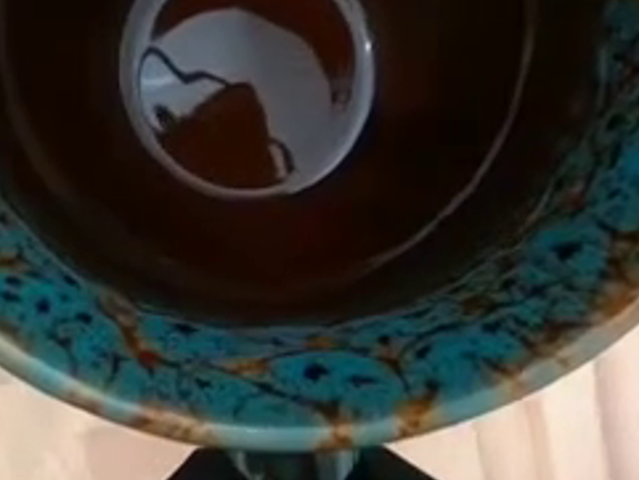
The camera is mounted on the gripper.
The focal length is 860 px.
Tell me the distance from the viewpoint to the point at [139, 51].
[A] 12.7 cm [B] 6.6 cm
Answer:
[A]
From the camera, how far is the point at [27, 420]?
[A] 16.1 cm [B] 33.2 cm
Answer:
[B]
Is the point at [14, 396] or is the point at [316, 438] the farther one from the camera?
[A] the point at [14, 396] [B] the point at [316, 438]
Answer:
[A]
What's nearer the camera in this picture, the point at [518, 438] or the point at [298, 27]?
[A] the point at [518, 438] [B] the point at [298, 27]
Answer:
[B]
From this vantage point, how far off is the point at [72, 470]?
[A] 33.6 cm [B] 15.5 cm
Answer:
[A]
Give the 3D distance separating the point at [27, 420] and the point at [298, 27].
[A] 25.5 cm [B] 74.4 cm [C] 14.9 cm [D] 43.6 cm
Answer:
[A]
How much is the distance from the point at [14, 396] to the point at [72, 470]?
[A] 2.2 cm [B] 3.9 cm
Answer:
[B]
Please compute the straight-line distance between the point at [316, 438] and the point at [518, 438].
[A] 31.6 cm [B] 7.5 cm [C] 15.4 cm [D] 64.7 cm
Answer:
[A]
